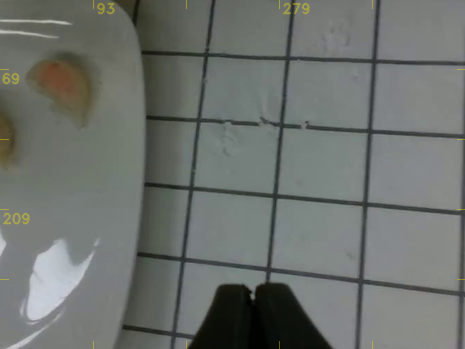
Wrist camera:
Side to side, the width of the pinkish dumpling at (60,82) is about 4 cm.
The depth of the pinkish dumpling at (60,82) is 35 cm.
